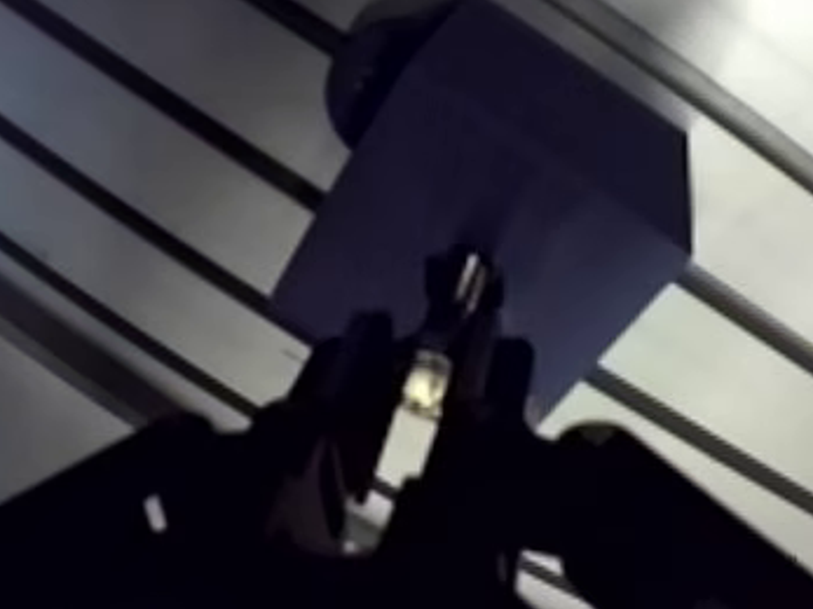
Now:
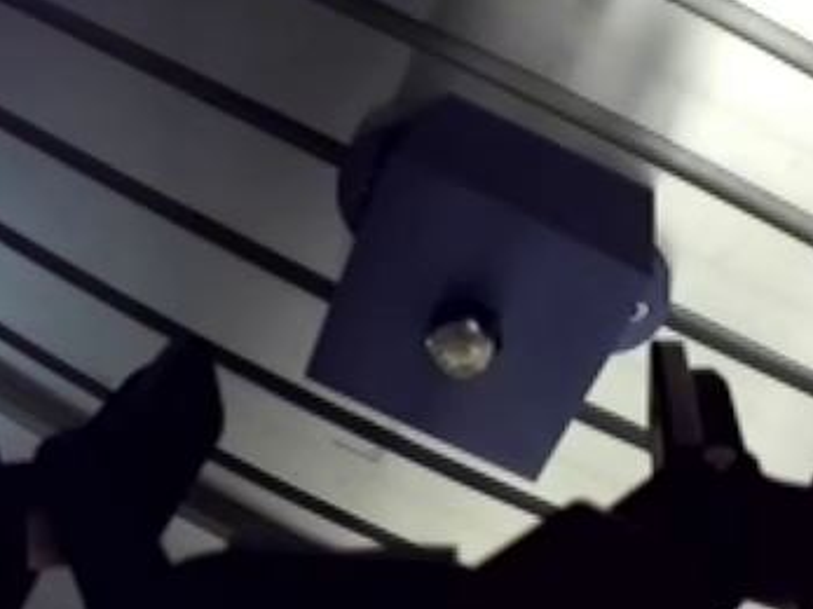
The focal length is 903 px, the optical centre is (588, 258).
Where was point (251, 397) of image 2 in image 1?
[202, 292]
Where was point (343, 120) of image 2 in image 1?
[344, 4]
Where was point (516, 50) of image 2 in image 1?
out of view
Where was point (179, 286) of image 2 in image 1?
[133, 165]
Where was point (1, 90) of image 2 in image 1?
out of view
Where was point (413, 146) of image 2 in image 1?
[432, 55]
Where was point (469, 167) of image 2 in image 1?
[494, 88]
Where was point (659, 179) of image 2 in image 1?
[694, 121]
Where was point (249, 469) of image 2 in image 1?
[189, 369]
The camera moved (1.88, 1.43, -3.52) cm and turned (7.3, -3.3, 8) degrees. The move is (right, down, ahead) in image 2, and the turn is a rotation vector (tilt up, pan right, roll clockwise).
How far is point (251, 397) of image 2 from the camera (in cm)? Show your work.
In image 1: (202, 292)
Lens distortion: too large to triangulate
Depth by eye ≈ 33.9 cm
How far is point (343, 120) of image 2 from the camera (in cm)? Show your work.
In image 1: (344, 4)
Lens distortion: too large to triangulate
Depth by eye ≈ 29.1 cm
